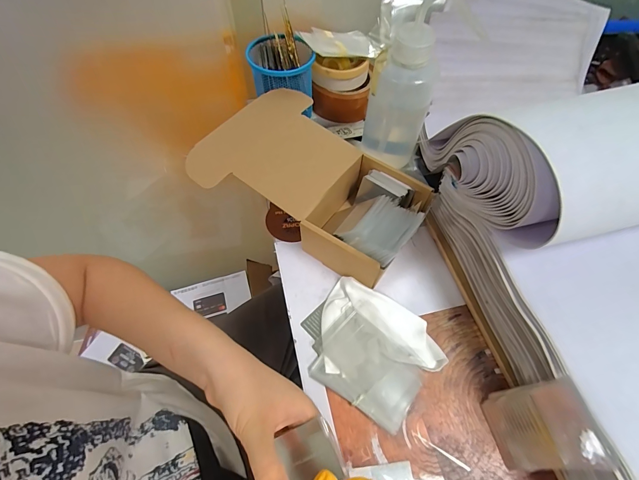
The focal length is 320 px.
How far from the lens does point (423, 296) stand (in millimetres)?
364

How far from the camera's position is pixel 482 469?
278mm

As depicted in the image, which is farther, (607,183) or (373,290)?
(373,290)

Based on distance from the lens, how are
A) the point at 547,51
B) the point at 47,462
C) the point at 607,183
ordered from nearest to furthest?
the point at 47,462
the point at 607,183
the point at 547,51

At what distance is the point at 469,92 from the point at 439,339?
36.2 centimetres

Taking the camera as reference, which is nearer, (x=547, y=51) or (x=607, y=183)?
(x=607, y=183)

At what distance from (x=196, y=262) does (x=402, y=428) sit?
2.713 ft

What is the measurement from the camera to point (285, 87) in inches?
17.14

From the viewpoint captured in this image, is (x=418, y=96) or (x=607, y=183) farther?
(x=418, y=96)

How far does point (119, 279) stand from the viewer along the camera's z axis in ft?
1.109

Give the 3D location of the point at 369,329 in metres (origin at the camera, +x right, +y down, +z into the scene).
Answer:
(0.050, 0.090, 0.325)

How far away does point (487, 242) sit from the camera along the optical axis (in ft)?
1.006

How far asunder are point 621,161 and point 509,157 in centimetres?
7.2

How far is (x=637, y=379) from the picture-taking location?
246 millimetres

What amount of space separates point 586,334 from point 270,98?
41.3cm

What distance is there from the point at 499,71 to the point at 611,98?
21.9 centimetres

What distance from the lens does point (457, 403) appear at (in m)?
0.306

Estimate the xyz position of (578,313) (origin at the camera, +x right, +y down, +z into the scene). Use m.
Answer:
(0.215, 0.061, 0.269)

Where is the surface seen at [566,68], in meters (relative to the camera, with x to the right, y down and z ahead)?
(0.370, -0.257, 0.485)

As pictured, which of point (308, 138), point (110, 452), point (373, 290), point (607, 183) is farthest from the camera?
point (308, 138)

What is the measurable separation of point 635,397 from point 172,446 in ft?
1.365

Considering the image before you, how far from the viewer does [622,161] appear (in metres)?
0.236

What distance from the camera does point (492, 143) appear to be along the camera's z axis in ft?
0.927
